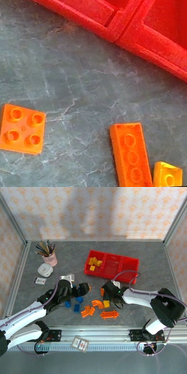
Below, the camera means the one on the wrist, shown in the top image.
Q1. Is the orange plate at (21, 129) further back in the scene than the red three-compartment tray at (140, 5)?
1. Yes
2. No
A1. 2. No

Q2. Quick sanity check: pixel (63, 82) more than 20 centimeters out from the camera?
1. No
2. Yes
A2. 2. Yes

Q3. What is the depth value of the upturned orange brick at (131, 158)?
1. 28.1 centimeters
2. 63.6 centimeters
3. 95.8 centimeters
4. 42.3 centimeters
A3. 1. 28.1 centimeters

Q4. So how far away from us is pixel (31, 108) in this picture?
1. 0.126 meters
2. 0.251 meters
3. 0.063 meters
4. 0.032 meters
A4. 2. 0.251 meters

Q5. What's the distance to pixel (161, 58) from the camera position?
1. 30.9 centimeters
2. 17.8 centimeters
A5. 1. 30.9 centimeters

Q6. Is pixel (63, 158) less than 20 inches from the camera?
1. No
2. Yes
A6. 2. Yes

